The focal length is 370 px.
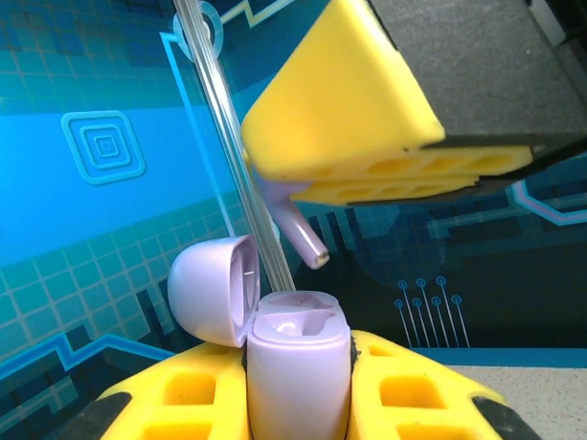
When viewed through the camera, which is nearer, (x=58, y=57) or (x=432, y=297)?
(x=58, y=57)

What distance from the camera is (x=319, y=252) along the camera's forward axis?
0.278ft

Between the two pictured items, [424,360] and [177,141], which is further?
[177,141]

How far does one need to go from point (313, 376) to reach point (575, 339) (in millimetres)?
707

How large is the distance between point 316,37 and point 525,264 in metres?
0.652

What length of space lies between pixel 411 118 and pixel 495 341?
0.719 metres

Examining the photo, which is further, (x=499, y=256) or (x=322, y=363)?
(x=499, y=256)

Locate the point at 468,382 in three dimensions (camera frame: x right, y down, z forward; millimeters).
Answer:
(31, 29, 66)

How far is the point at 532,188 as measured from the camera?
1.845ft

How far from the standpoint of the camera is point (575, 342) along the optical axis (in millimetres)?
589

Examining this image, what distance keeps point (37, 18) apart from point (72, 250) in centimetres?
35.0

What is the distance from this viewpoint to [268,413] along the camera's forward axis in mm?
66

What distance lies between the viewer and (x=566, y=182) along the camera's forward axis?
1.766 ft

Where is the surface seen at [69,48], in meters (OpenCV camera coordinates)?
(-0.352, -0.270, 0.579)

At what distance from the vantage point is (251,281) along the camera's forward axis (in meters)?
0.089

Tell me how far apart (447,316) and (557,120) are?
0.695m

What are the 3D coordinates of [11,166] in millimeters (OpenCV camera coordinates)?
(-373, -70, 489)

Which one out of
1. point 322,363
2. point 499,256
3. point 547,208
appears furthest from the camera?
point 499,256

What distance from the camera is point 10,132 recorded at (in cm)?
49.4

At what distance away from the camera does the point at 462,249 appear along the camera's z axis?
2.111 feet

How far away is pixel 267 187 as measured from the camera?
0.085 meters

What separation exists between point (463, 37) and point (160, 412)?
85 millimetres

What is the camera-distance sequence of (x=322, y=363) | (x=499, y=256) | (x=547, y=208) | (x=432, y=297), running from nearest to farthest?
1. (x=322, y=363)
2. (x=547, y=208)
3. (x=499, y=256)
4. (x=432, y=297)
